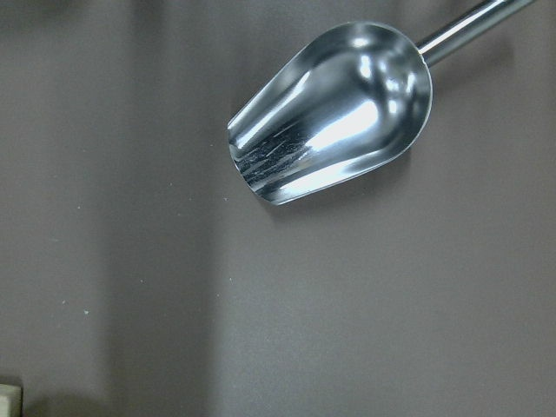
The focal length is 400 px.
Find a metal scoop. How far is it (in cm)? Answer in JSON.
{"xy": [344, 109], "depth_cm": 27.8}
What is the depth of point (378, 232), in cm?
30.7
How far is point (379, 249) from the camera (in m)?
0.308
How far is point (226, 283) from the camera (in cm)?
31.2
